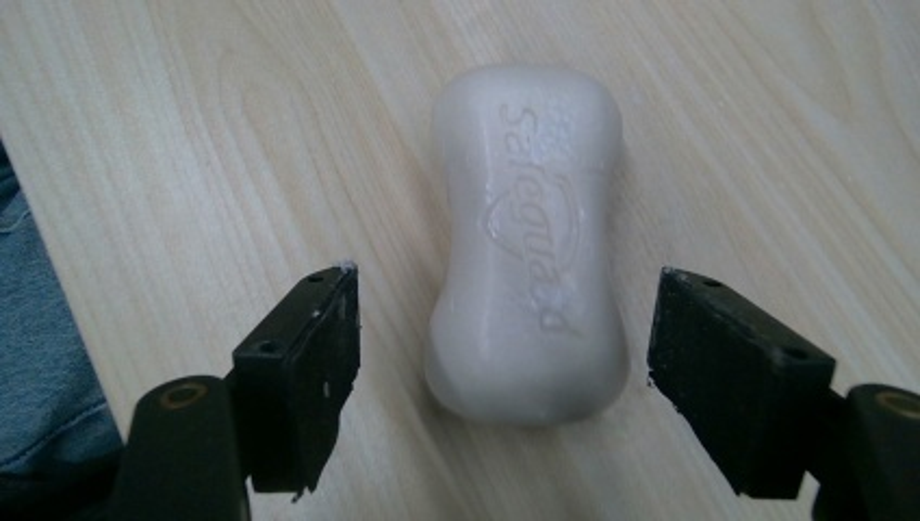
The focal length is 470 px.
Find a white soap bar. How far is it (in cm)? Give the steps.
Position in the image: (526, 361)
Endpoints: (526, 66), (526, 424)
Apparent size = 424 - 66 = 358 px
True size ≈ 9.1 cm
Distance = focal length · true size / apparent size = 470 · 9.1 / 358 = 11.9 cm
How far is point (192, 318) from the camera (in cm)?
13.6
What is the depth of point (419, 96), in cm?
14.8
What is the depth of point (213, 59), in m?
0.148
